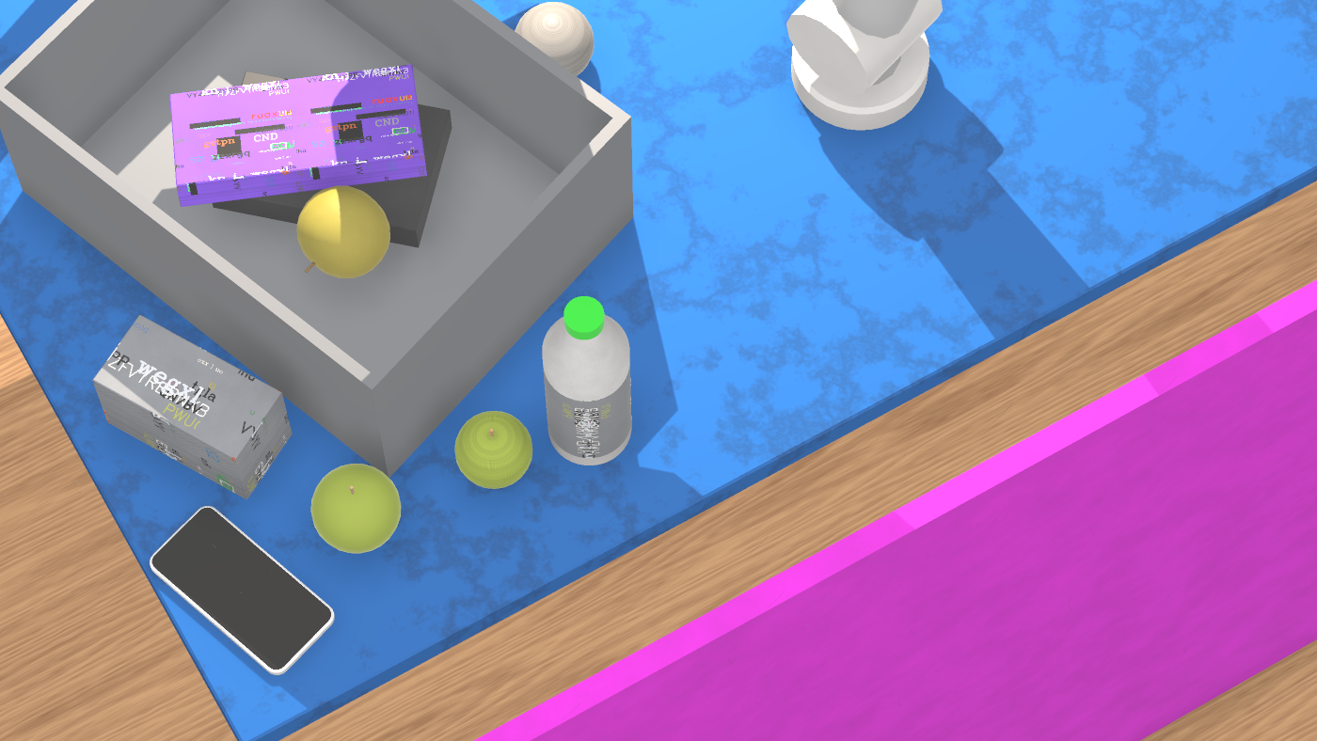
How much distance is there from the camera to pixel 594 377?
2.627 metres

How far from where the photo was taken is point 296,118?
279.3 centimetres

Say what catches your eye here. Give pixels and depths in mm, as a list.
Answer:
- phone (242, 590): 2714 mm
- box (296, 135): 2781 mm

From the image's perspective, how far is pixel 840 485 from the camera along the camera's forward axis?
11.798ft

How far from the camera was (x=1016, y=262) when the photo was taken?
2.838m

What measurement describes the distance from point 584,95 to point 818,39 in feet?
0.705

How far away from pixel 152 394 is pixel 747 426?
467 millimetres

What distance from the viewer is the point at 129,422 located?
2749mm

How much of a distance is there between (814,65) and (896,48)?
0.076m

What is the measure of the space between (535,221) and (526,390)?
6.98 inches

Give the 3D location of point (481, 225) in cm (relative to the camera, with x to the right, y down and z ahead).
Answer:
(-14.4, -11.8, 285.0)

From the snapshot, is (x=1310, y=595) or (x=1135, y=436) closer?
(x=1135, y=436)

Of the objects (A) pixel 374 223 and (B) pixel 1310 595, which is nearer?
(A) pixel 374 223

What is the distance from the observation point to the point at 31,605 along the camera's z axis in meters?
3.544

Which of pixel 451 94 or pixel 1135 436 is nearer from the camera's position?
pixel 1135 436

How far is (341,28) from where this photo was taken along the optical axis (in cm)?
292.7

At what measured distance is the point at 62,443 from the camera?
3619 mm

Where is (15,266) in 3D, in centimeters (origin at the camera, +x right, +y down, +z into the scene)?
(-52.0, -8.4, 284.0)
